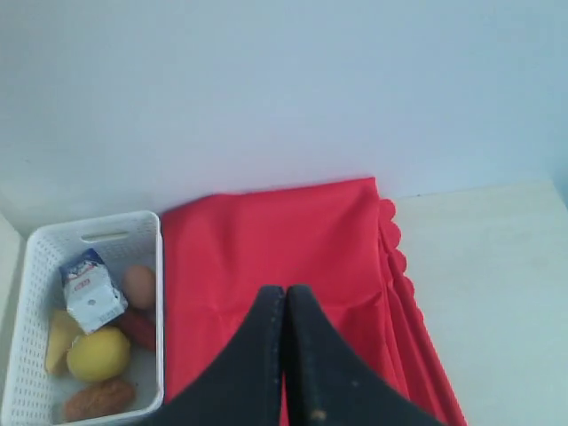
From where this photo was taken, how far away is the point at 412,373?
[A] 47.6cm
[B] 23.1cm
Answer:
[A]
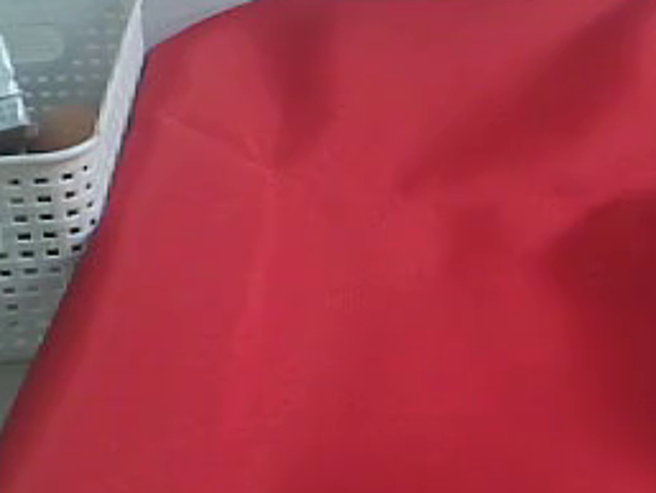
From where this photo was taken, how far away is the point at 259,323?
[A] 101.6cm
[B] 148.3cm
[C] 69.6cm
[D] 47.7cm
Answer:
[D]
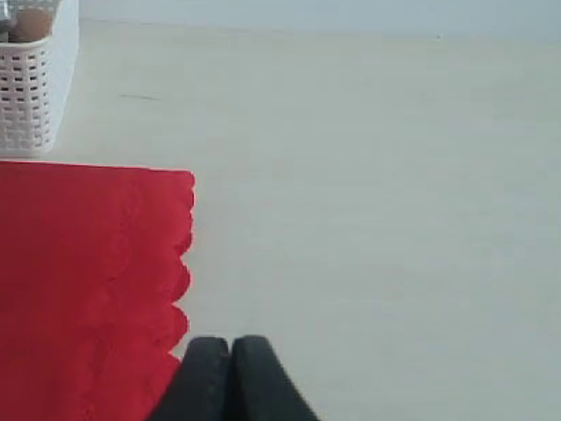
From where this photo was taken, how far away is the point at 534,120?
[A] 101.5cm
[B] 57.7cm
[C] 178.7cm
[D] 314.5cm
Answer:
[B]
